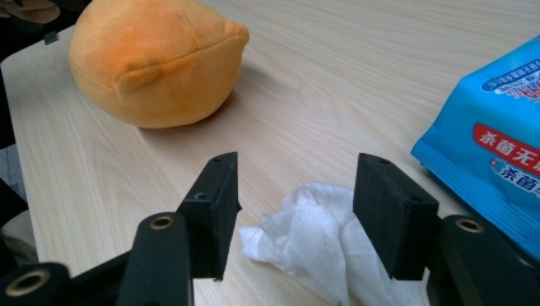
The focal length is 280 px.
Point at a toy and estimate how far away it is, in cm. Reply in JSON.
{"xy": [156, 51], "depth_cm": 18.2}
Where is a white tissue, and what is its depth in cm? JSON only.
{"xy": [308, 239], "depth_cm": 13.2}
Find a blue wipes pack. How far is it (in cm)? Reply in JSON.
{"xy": [476, 148], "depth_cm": 13.8}
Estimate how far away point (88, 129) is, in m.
0.29
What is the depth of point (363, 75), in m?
0.25
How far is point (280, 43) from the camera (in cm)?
31.3
